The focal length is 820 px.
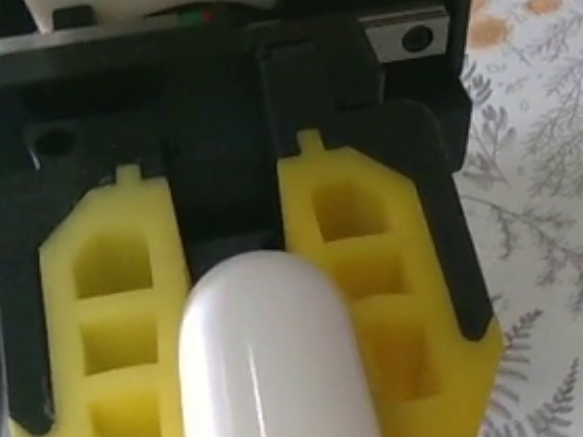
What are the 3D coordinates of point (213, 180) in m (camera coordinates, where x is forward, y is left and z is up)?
(0.128, 0.012, 0.006)

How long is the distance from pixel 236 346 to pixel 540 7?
1.430 ft

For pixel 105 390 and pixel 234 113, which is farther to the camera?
pixel 234 113

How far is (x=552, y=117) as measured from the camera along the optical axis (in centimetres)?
41.0

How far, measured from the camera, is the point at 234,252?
13.2cm

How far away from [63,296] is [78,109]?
1.38 inches

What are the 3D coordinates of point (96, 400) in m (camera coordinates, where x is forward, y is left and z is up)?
(0.108, 0.025, -0.024)

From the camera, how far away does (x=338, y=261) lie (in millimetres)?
116

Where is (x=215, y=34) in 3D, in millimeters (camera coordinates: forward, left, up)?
(135, 12, 30)

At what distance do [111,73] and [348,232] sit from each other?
4.5 cm

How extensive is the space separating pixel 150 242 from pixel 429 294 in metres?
0.040

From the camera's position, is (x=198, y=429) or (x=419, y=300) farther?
(x=419, y=300)

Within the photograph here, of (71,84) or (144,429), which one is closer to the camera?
(144,429)

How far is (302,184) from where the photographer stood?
120mm

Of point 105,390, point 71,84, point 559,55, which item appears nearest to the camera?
point 105,390

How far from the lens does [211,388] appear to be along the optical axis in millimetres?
89

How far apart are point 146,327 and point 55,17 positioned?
6.1 centimetres

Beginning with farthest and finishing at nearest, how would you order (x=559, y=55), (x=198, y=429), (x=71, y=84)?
1. (x=559, y=55)
2. (x=71, y=84)
3. (x=198, y=429)

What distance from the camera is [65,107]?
0.133 m

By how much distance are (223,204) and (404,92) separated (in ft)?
0.155

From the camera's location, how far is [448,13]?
0.147 metres

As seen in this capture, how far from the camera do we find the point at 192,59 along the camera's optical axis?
13.1cm

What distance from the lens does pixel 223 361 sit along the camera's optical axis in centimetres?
9.0
